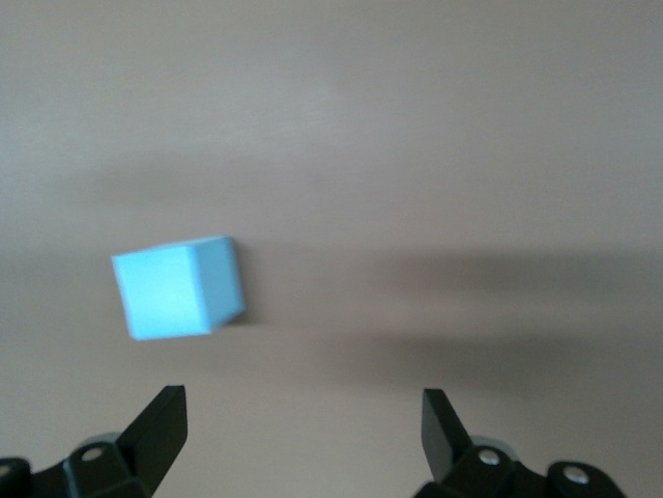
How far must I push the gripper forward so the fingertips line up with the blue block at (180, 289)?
approximately 100 millimeters

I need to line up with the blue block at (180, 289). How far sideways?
88 millimeters to the left

